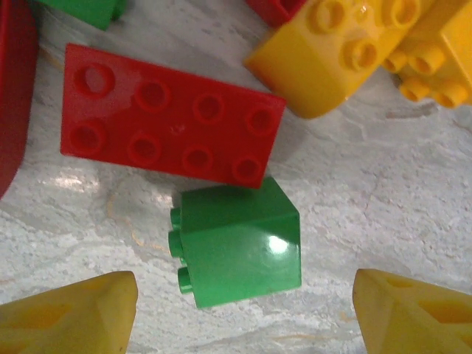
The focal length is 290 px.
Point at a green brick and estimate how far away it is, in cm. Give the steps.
Pixel: (239, 243)
Opposite edges: (171, 254), (299, 229)
Apparent span = sqrt((299 - 171)^2 + (254 - 229)^2) = 130 px
Real span ≈ 4.2 cm
Distance = focal length * real span / apparent span = 290 * 4.2 / 130 = 9.4 cm
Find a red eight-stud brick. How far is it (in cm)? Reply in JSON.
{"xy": [170, 114], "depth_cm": 8.6}
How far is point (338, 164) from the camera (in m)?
0.125
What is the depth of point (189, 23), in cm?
9.5
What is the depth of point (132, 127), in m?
0.085
